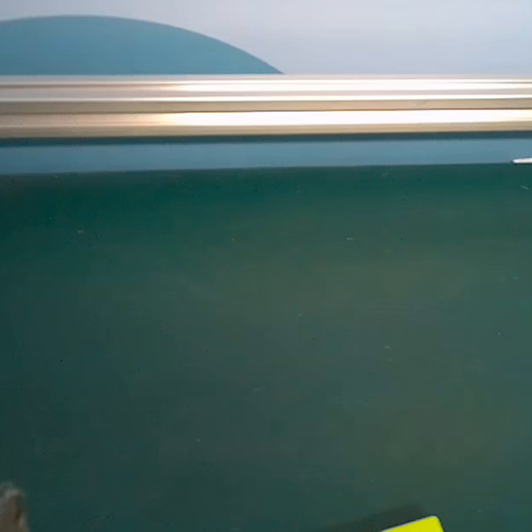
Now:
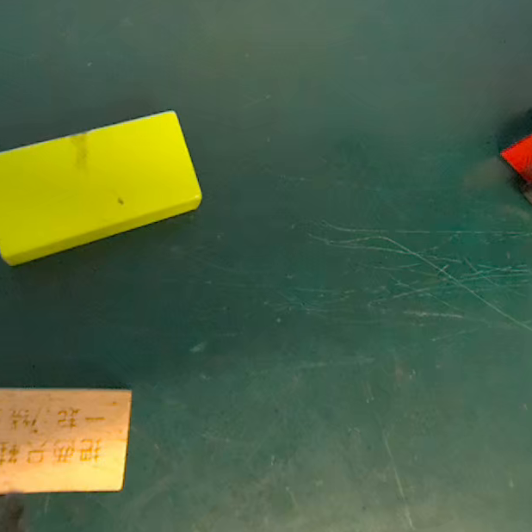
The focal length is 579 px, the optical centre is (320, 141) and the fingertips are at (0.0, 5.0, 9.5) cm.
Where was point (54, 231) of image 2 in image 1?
out of view
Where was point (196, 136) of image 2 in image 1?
out of view
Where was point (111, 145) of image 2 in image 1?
out of view
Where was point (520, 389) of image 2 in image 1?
out of view
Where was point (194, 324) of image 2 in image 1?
out of view
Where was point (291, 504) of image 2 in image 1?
out of view
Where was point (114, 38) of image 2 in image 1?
[390, 460]
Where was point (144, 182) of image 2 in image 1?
out of view
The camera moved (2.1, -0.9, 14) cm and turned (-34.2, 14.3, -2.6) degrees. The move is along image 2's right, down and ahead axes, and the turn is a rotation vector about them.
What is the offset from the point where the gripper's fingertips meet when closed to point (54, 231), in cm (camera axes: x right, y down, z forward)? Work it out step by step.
In image 1: out of view, so can't triangulate
Estimated depth ≈ 17.1 cm
Right of the camera ≈ -7.9 cm
Down from the camera ≈ 2.5 cm
Offset = (right, down, depth) − fingertips = (-7.9, 2.5, 17.1) − (0.0, 5.0, 9.5) = (-7.9, -2.5, 7.6) cm
Between the fingers? no
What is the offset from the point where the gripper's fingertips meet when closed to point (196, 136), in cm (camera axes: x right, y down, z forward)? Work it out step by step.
In image 1: out of view, so can't triangulate
Estimated depth ≈ 19.8 cm
Right of the camera = (x − centre x) × depth / focal length = (196 − 320) × 19.8 / 579 = -4.2 cm
Down from the camera = (y − centre y) × depth / focal length = (136 − 141) × 19.8 / 579 = -0.2 cm
Offset = (right, down, depth) − fingertips = (-4.2, -0.2, 19.8) − (0.0, 5.0, 9.5) = (-4.2, -5.2, 10.3) cm
Between the fingers? no
